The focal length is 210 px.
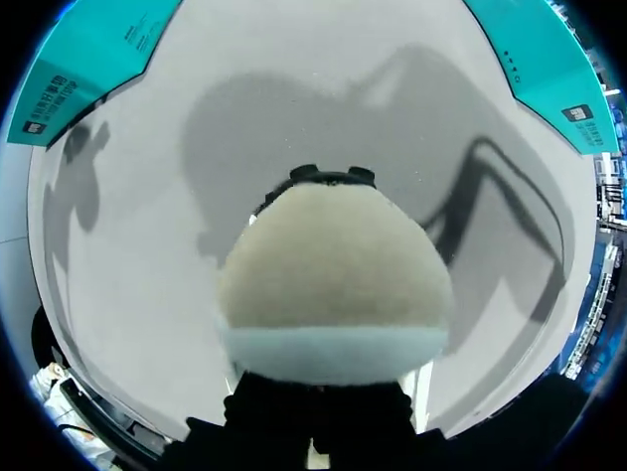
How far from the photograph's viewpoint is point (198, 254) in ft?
0.452

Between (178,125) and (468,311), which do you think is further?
(468,311)

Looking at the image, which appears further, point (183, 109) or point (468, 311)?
point (468, 311)

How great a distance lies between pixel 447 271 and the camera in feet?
0.468

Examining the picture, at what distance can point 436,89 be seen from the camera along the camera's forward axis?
0.121m

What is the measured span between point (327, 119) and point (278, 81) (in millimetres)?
48

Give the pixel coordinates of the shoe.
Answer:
(333, 265)

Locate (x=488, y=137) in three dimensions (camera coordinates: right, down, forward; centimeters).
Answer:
(16.0, -8.7, 12.7)

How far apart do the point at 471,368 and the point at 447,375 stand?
42 millimetres

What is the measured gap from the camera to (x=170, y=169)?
0.128 metres

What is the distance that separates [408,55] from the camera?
11.6cm

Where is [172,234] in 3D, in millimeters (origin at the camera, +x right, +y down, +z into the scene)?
(-108, 0, 135)

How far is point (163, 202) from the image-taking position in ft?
0.432

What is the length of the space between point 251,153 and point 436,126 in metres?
0.139

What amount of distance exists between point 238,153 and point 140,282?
0.482 feet

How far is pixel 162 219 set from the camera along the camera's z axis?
13.3 centimetres

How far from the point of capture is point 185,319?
146mm
